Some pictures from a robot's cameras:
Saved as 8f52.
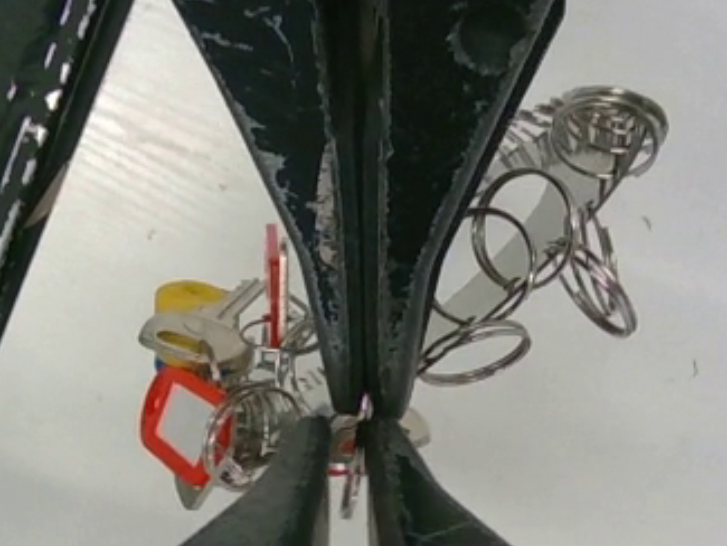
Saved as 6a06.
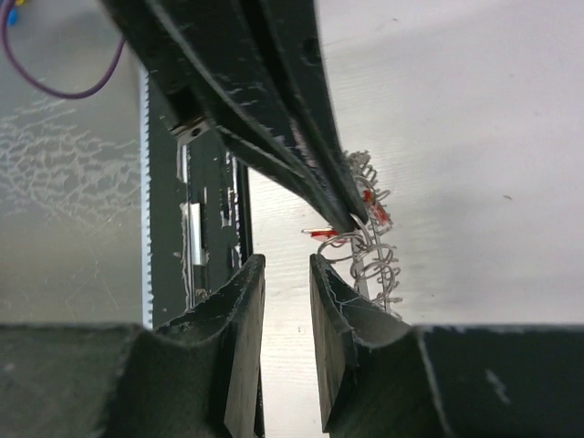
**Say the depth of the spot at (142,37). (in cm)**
roughly 11.3 centimetres

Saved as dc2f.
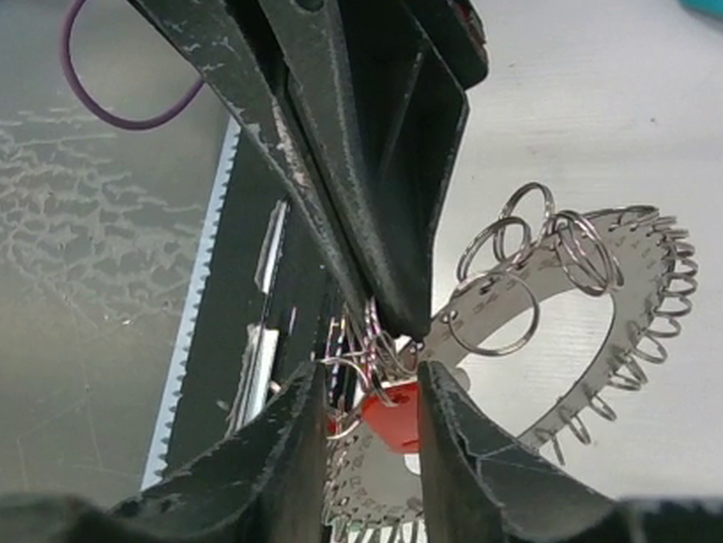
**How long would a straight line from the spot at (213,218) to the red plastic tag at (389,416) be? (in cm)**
roughly 39.5 centimetres

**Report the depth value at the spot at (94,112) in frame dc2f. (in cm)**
roughly 60.8 centimetres

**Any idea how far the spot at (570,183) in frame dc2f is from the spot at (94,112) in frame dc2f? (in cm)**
roughly 40.8 centimetres

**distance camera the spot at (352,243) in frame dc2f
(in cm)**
roughly 16.1 centimetres

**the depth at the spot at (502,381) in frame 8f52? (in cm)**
roughly 42.2 centimetres

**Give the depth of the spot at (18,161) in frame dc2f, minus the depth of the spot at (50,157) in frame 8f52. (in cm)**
23.4 centimetres

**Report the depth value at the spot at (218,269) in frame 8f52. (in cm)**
roughly 40.4 centimetres

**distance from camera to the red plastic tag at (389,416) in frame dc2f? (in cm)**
roughly 16.1 centimetres

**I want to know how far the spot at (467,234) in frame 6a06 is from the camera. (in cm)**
roughly 31.8 centimetres

